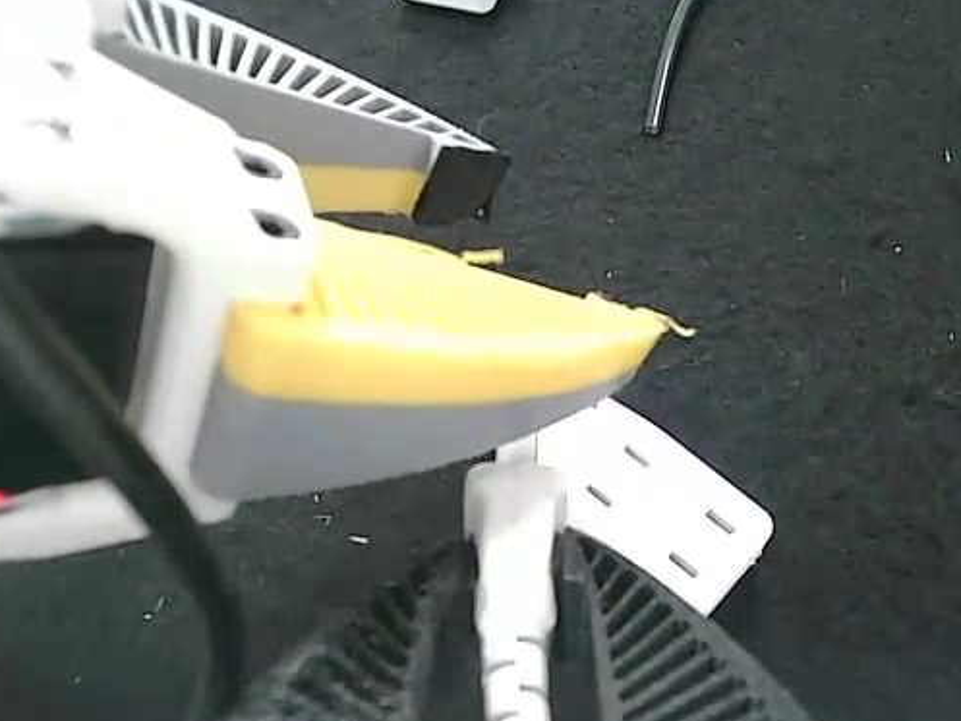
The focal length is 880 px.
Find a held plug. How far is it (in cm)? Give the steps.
Location: (509, 611)
Endpoints: (474, 621), (555, 621)
Apparent size = 555 - 474 = 81 px
Physical size ≈ 1.1 cm
Distance from the camera = focal length * physical size / apparent size = 880 * 1.1 / 81 = 12.0 cm
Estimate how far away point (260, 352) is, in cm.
9.1
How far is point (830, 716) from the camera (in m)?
0.173
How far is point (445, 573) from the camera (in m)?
0.120
